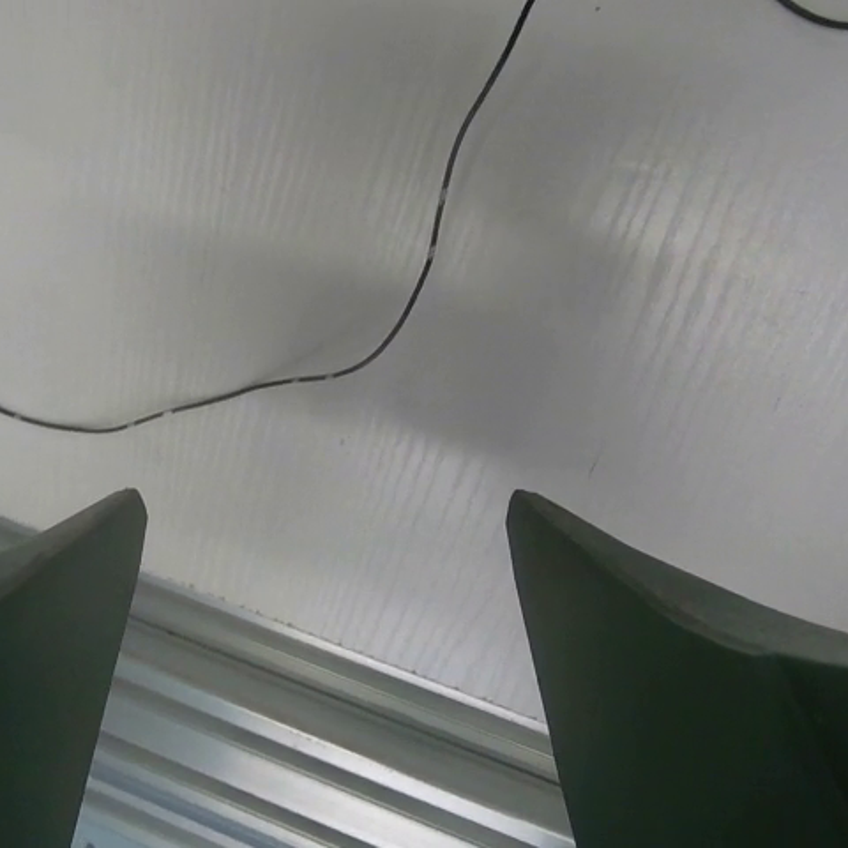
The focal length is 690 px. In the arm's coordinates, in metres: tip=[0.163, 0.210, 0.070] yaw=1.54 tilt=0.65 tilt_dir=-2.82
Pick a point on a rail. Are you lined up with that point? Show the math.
Rail: at (202, 742)
Going straight down, the gripper lands at: (374, 438)
Gap right in the picture ≈ -0.065 m
Gap up in the picture ≈ -0.128 m
Picture right, in the arm's axes = (cos(yaw), sin(yaw)) = (cos(1.54), sin(1.54)) = (0.031, 1.000)
Picture up, in the arm's axes = (-sin(yaw), cos(yaw)) = (-1.000, 0.031)
Move = gap right · picture right + gap up · picture up = -0.065 · (0.031, 1.000) + (-0.128) · (-1.000, 0.031) = (0.126, -0.069) m
Goal = tip + move = (0.163, 0.210) + (0.126, -0.069) = (0.289, 0.141) m
Length of the move = √(0.126² + (-0.069)²) = 0.144 m
Lined up (within 0.02 m)? 0.144 ≥ 0.02, so no
